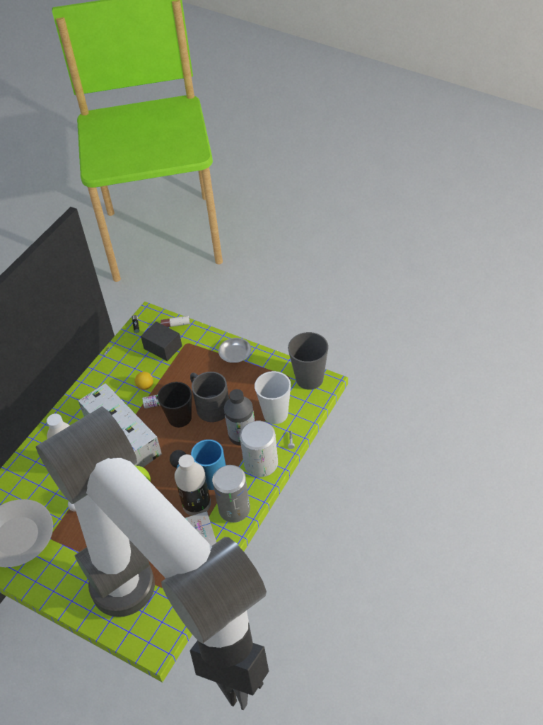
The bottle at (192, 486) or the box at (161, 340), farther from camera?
The box
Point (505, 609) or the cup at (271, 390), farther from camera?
Point (505, 609)
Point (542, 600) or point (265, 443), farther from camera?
Point (542, 600)
